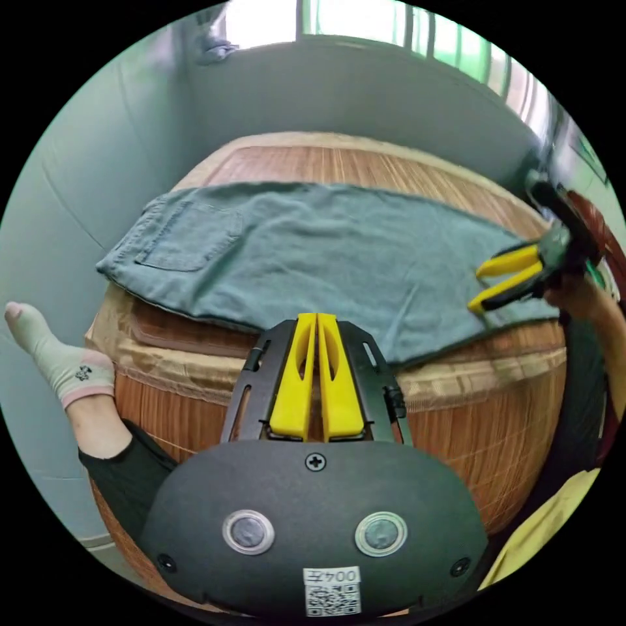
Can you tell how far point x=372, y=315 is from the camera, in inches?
Approx. 8.2 in
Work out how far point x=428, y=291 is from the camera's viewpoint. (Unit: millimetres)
Approx. 223 mm
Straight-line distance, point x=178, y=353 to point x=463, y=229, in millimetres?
Approx. 545 mm
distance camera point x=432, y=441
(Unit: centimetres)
Approx. 15.4 cm
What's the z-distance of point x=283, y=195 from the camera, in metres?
Approx. 0.299 m
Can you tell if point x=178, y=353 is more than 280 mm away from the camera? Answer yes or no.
No
